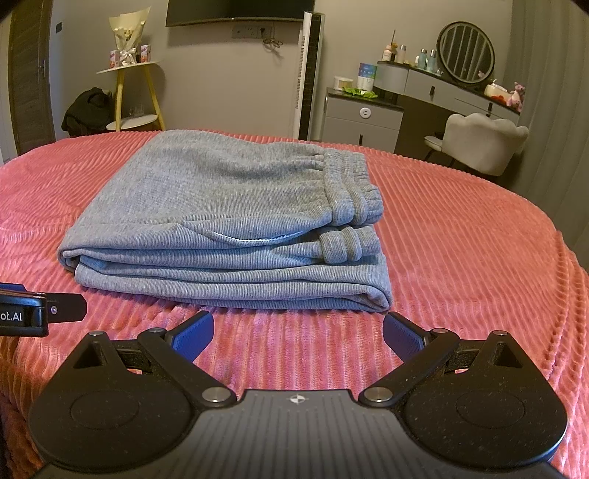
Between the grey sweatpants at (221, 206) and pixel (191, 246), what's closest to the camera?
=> pixel (191, 246)
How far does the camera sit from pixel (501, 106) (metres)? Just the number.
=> 1.105
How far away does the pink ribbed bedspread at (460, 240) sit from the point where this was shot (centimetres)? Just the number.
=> 34.1
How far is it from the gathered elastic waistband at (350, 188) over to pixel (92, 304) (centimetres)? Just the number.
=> 27.4
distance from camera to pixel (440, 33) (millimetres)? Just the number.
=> 1150
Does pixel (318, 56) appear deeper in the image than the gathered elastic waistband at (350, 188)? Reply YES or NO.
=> YES.
